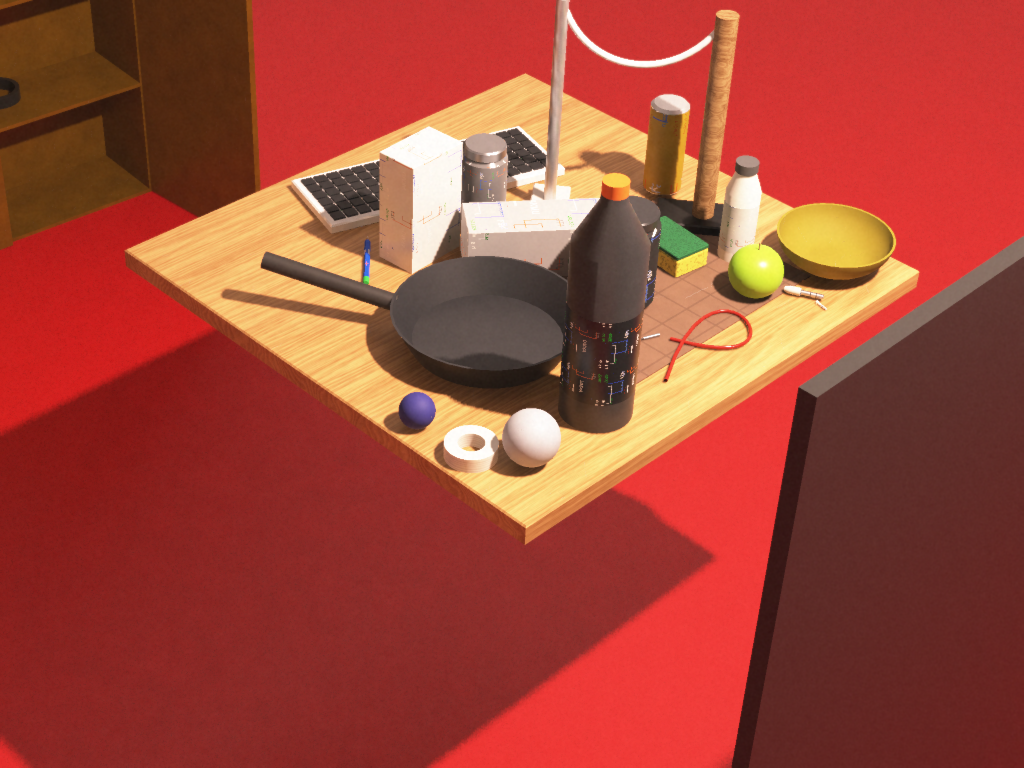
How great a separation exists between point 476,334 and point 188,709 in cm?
89.6

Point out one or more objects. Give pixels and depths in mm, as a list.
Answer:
- ball (417,410): 2052 mm
- pencil (366,261): 2337 mm

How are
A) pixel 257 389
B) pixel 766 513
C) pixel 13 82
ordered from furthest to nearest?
pixel 13 82, pixel 257 389, pixel 766 513

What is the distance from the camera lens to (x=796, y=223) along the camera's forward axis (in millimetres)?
2417

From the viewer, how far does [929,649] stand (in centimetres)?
207.8

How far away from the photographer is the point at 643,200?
2245 mm

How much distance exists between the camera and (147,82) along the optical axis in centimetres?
376.1

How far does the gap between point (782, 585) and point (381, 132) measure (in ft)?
8.78

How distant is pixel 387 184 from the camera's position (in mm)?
2283

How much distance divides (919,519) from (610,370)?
15.16 inches

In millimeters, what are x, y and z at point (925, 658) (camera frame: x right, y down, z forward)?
(475, 315, 2083)

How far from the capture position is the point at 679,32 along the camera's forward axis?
4.66m

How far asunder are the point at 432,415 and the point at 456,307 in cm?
24.3

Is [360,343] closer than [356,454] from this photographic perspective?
Yes

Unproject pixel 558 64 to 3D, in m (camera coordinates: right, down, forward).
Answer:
(0.060, -0.411, 2.332)

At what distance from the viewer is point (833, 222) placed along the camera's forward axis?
2.43 meters

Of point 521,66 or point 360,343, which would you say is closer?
point 360,343

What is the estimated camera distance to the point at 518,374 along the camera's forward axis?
2.12m
